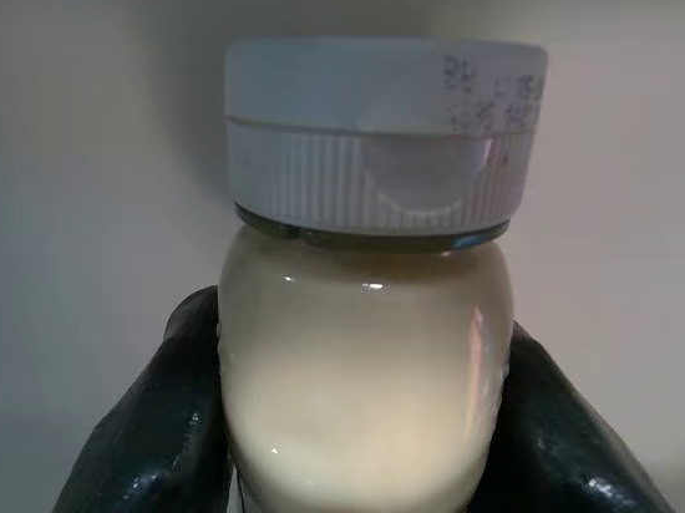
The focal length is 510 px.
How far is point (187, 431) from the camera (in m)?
0.058
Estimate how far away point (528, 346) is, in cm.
7.0
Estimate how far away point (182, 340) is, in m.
0.070
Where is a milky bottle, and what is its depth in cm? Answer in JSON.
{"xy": [366, 461], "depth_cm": 5.7}
